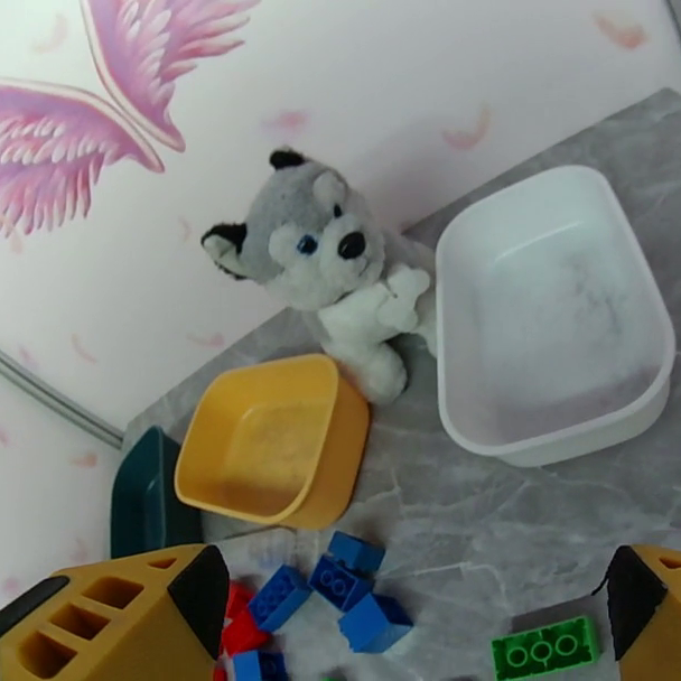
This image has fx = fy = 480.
- Which side of the image centre has room free of the small green brick @ column 561, row 646, right or left?
A. left B. right
- A
- Would light from a torch held at the plush have to travel right or left across the picture to reach the small green brick @ column 561, row 646?
A. right B. left
- A
- If someone wants to set a spoon beside the plush on the same side as the gripper, which side, left or right, in the camera's view should they use?
A. left B. right
- B
